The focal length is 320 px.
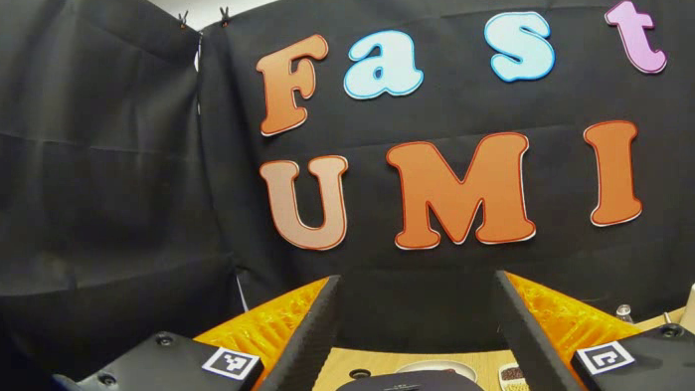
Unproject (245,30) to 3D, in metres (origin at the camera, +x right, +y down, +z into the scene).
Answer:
(-0.423, -0.676, 1.014)

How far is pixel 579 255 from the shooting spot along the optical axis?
61.2cm

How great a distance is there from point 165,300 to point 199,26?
116.4cm

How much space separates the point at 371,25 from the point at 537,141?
1.993ft

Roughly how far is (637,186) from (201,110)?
1376mm

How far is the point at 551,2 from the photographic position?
0.589 meters

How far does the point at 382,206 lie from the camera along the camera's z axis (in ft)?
2.625

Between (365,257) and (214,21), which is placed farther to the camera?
(214,21)

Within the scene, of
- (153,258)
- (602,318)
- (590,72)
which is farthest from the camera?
(153,258)

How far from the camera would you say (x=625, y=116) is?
0.532 meters

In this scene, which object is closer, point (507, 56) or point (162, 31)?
point (507, 56)

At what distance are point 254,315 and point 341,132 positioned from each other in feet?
2.497

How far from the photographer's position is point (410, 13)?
76.2cm

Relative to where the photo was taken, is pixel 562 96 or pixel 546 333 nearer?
pixel 546 333

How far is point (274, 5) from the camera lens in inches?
38.21

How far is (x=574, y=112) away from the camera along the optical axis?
0.590 metres

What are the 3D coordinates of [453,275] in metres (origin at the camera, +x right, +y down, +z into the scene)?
(0.255, 0.235, 0.746)

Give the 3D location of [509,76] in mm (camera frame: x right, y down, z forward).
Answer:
(390, -324, 647)

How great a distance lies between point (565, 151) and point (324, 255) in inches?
27.74

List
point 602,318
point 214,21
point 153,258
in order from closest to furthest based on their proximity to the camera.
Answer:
1. point 602,318
2. point 153,258
3. point 214,21

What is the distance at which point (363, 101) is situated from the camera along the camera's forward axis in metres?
0.812

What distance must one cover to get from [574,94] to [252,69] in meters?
0.996

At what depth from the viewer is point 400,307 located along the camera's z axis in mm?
825
